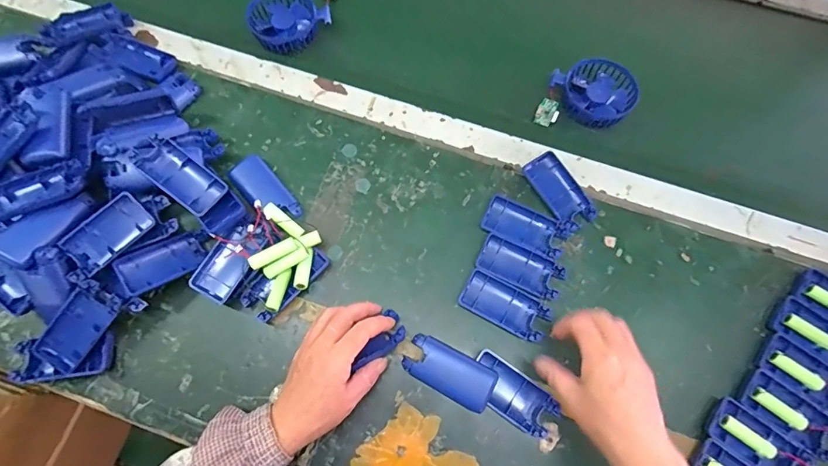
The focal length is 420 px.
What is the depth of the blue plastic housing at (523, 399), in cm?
43.2
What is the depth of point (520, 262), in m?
0.467
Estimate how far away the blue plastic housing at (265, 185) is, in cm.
49.6
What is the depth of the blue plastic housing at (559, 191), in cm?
49.8
